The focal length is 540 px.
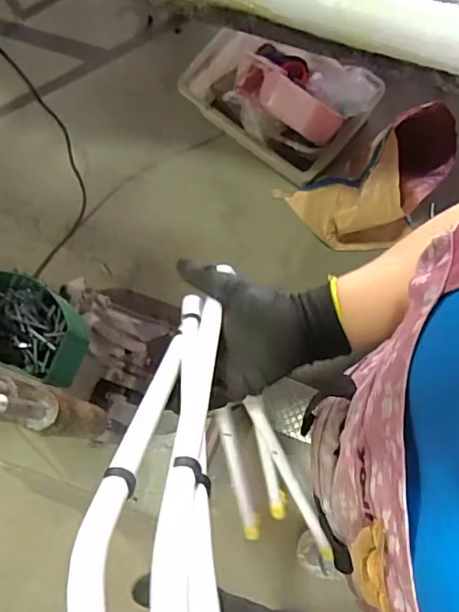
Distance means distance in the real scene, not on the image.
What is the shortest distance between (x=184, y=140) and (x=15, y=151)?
18.64 inches

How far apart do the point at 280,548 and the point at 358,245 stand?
0.843 metres

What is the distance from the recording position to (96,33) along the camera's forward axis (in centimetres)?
209.2

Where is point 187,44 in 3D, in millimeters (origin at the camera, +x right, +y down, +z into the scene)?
(-91, -745, 1754)

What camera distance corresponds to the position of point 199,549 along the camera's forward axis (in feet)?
0.959

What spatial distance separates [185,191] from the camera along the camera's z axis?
1639 millimetres

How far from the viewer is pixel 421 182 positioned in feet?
4.160

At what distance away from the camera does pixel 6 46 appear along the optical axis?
1889 mm

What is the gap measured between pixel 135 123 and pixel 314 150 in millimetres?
555

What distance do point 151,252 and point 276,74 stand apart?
23.12 inches

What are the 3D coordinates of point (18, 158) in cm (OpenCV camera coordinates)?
(-56.7, -39.8, 175.4)

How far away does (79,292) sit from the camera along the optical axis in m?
1.093

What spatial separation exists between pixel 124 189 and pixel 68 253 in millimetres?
238

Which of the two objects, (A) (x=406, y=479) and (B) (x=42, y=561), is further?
(B) (x=42, y=561)

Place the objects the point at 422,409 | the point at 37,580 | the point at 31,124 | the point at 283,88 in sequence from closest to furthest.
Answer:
the point at 422,409 → the point at 37,580 → the point at 283,88 → the point at 31,124

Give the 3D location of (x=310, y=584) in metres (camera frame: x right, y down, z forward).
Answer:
(0.206, 0.701, 1.264)

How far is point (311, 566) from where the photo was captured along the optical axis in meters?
1.221

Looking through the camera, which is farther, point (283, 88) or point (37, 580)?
point (283, 88)

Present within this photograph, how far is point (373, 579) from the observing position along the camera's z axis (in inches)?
10.08

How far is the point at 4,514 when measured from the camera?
1.486 m

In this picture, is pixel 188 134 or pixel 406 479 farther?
pixel 188 134

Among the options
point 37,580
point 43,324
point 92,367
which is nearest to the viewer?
point 43,324

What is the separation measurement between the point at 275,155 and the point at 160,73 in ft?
1.477
